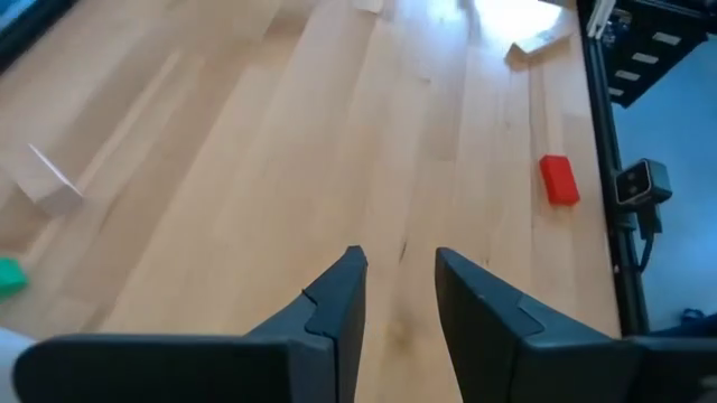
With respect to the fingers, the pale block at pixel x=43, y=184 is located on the left.
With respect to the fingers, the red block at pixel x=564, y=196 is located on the right.
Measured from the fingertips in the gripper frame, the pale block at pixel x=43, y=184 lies 29 cm to the left, 4 cm down and 21 cm forward.
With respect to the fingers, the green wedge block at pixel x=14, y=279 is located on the left.
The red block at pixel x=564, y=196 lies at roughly 42 cm from the camera.
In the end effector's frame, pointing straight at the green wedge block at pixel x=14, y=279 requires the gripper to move down.
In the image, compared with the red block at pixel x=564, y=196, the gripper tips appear lower.
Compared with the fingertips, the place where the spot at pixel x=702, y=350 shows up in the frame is lower.
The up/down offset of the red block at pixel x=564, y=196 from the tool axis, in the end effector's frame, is 8 cm down.
